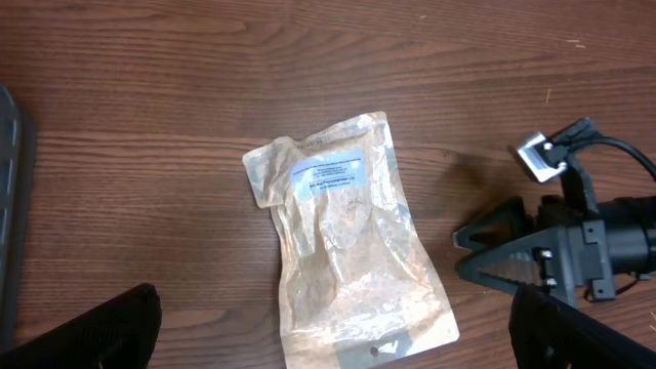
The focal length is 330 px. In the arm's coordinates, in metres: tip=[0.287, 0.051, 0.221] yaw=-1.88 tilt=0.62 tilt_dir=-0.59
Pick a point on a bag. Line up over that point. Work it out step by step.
Bag: at (367, 314)
Spot straight below the gripper: (282, 253)
Offset right in the picture ≈ 0.076 m
Offset up in the picture ≈ -0.052 m
Picture right, in the arm's axes = (cos(yaw), sin(yaw)) = (cos(-1.88), sin(-1.88)) = (-0.304, -0.953)
Picture up, in the arm's axes = (-sin(yaw), cos(yaw)) = (0.953, -0.304)
Move = offset right × picture right + offset up × picture up = 0.076 × (-0.304, -0.953) + (-0.052) × (0.953, -0.304) = (-0.073, -0.057) m
Target = tip + move = (0.287, 0.051) + (-0.073, -0.057) = (0.214, -0.006) m
Length of the move = √((-0.073)² + (-0.057)²) = 0.093 m
Lined up before moving (within 0.02 m)? 0.093 ≥ 0.02, so no
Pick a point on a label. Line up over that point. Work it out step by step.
Label: at (329, 172)
Spot straight below the gripper: (282, 253)
Offset right in the picture ≈ 0.039 m
Offset up in the picture ≈ 0.074 m
Picture right, in the arm's axes = (cos(yaw), sin(yaw)) = (cos(-1.88), sin(-1.88)) = (-0.304, -0.953)
Picture up, in the arm's axes = (-sin(yaw), cos(yaw)) = (0.953, -0.304)
Move = offset right × picture right + offset up × picture up = 0.039 × (-0.304, -0.953) + 0.074 × (0.953, -0.304) = (0.059, -0.060) m
Target = tip + move = (0.287, 0.051) + (0.059, -0.060) = (0.346, -0.009) m
Length of the move = √(0.059² + (-0.060)²) = 0.084 m
Lined up before moving (within 0.02 m)? 0.084 ≥ 0.02, so no
